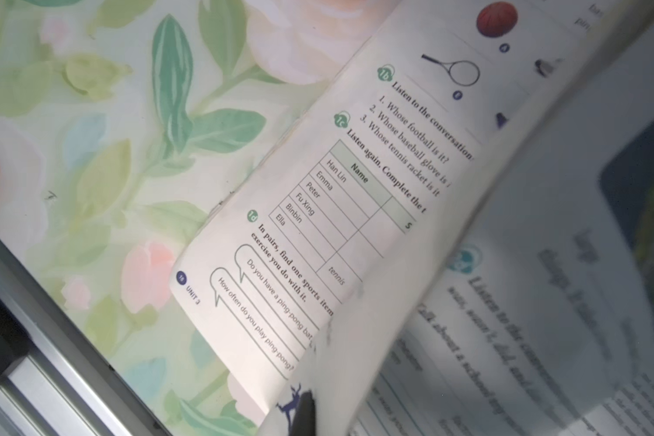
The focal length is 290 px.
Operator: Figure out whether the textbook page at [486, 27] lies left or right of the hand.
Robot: Right
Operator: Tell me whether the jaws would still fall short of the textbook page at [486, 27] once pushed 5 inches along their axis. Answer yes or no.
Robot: No
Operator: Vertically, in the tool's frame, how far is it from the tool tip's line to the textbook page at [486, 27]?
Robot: Up by 4.2 inches
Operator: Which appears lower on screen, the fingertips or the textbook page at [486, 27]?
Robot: The fingertips
